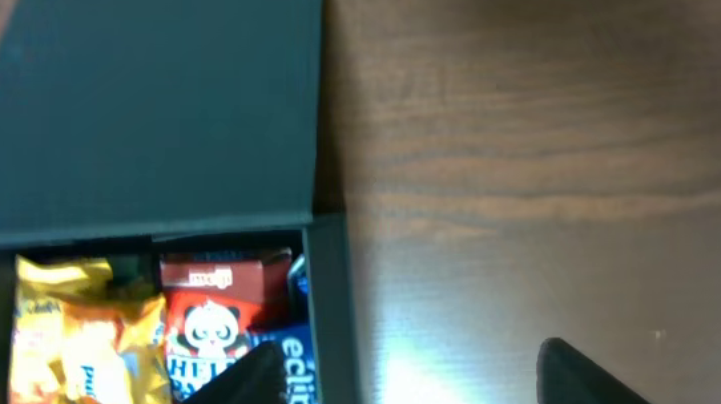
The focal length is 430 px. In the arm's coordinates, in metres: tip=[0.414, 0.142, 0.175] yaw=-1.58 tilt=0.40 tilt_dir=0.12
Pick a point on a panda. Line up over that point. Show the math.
Panda: pixel (212, 336)
Where the gripper would land: (424, 260)
Offset right in the picture: about -0.118 m
Offset up in the picture: about -0.039 m
Picture right, in the arm's axes = (cos(yaw), sin(yaw)) = (cos(-1.58), sin(-1.58)) = (-0.009, -1.000)
Picture up, in the arm's axes = (-sin(yaw), cos(yaw)) = (1.000, -0.009)
Move = offset right * picture right + offset up * picture up = -0.118 * (-0.009, -1.000) + (-0.039) * (1.000, -0.009) = (-0.038, 0.118) m
Target = tip + move = (0.414, 0.142) + (-0.038, 0.118) = (0.376, 0.260) m
Distance to move = sqrt((-0.038)^2 + 0.118^2) = 0.124 m
Lined up already (within 0.02 m)? 0.124 >= 0.02, so no
